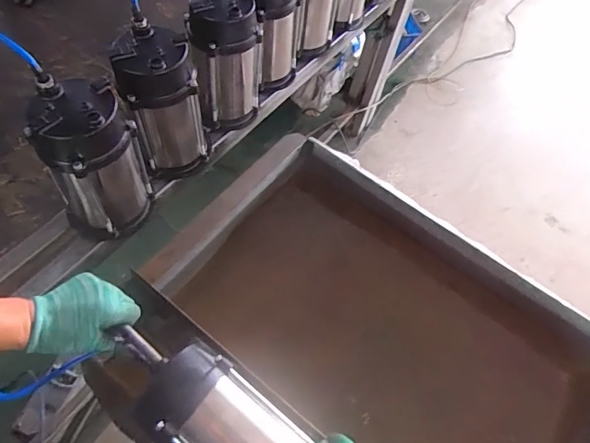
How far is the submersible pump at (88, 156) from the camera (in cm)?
67.7
